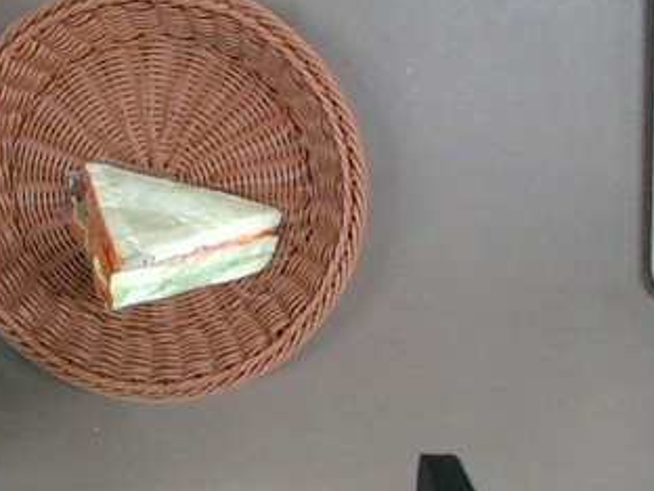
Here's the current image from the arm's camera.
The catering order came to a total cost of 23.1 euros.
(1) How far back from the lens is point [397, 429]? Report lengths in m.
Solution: 0.657 m
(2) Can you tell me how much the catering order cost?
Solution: The catering order cost 23.1 euros.
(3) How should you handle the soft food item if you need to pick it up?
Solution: Grip it gently by its sides so it doesn't get squashed or come apart.
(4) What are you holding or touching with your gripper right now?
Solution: Nothing that can be seen.
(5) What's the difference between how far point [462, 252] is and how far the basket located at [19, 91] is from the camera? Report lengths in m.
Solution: 0.084 m
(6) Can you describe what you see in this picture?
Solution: A wedge-shaped sandwich lies in a round brown woven basket on a plain grey surface, with a small dark object at the bottom edge and part of something else at the right edge.
